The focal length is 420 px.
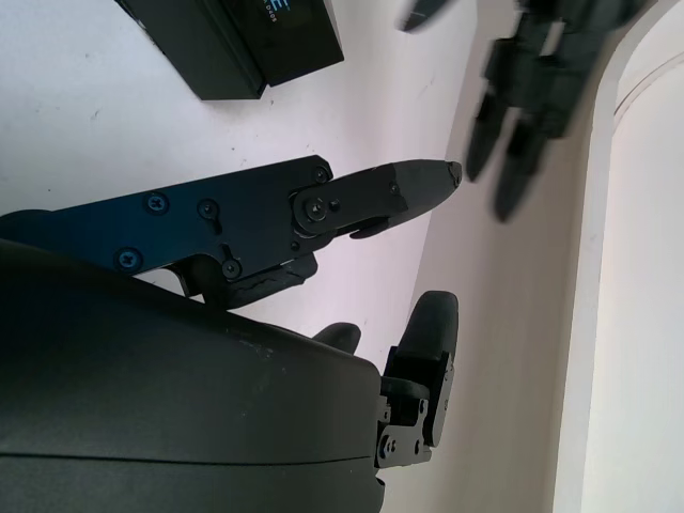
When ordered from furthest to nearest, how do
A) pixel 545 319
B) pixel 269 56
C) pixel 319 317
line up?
1. pixel 545 319
2. pixel 319 317
3. pixel 269 56

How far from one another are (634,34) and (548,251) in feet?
1.12

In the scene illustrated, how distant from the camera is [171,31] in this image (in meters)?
0.19

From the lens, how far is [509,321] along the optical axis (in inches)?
21.62

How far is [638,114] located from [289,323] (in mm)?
635

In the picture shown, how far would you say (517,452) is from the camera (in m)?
0.48

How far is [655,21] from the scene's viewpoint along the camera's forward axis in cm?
59.2

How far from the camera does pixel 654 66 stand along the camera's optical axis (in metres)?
0.66

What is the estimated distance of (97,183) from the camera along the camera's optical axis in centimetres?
19.1

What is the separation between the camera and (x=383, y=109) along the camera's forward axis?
454 millimetres

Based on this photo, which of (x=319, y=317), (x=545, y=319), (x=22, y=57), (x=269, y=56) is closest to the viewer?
(x=22, y=57)

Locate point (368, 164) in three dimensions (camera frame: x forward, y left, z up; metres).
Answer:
(0.443, -0.018, 0.099)

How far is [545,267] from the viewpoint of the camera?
0.56 metres

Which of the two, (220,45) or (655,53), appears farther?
(655,53)

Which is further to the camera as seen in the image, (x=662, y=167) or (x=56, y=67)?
(x=662, y=167)

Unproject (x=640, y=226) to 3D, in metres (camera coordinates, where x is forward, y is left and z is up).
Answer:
(0.579, -0.403, 0.044)

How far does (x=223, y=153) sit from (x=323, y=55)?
8.9 centimetres

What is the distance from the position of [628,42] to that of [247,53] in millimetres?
626

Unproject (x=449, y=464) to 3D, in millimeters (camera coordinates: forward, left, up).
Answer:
(517, -122, -256)

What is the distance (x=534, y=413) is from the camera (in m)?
0.49

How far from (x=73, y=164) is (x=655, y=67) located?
2.679ft

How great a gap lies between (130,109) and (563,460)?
0.48 metres

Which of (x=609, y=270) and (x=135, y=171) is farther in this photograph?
(x=609, y=270)
